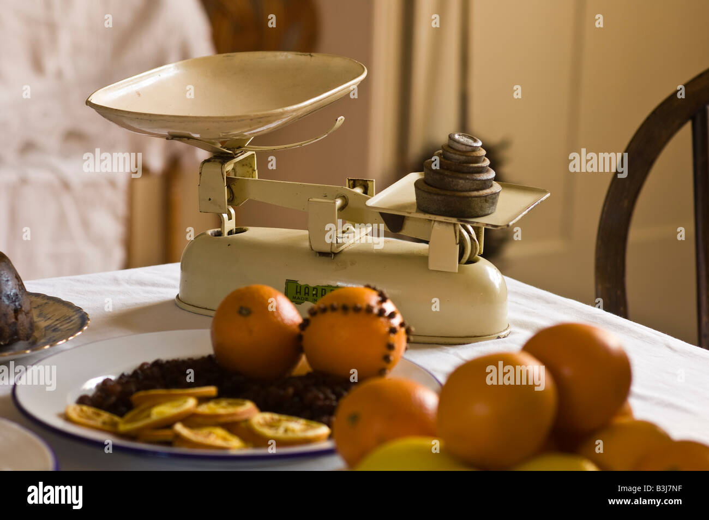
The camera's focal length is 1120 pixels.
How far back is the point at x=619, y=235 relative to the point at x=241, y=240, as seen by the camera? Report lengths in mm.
184 mm
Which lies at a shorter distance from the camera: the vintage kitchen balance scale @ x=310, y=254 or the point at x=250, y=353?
the point at x=250, y=353
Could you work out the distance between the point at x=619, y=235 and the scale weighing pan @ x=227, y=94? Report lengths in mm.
434 mm
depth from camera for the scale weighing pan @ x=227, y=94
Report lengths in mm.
1026 mm
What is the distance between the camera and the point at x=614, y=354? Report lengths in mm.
597 mm
